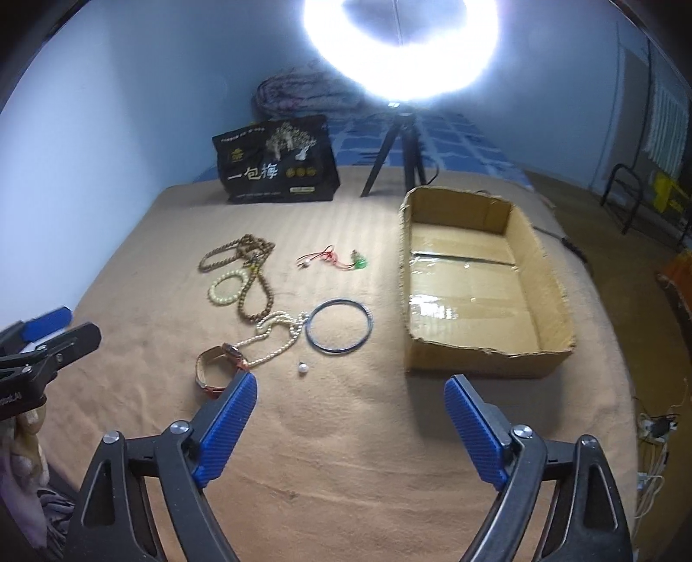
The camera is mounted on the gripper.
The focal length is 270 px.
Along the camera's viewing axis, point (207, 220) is 0.46 m out.
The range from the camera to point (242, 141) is 0.41 m.
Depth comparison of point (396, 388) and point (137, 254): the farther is point (137, 254).
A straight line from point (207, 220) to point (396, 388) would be 0.47 m long.
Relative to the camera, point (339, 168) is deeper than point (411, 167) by 0.18 m.
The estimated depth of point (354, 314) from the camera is 0.29 m.
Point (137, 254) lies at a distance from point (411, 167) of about 0.55 m.
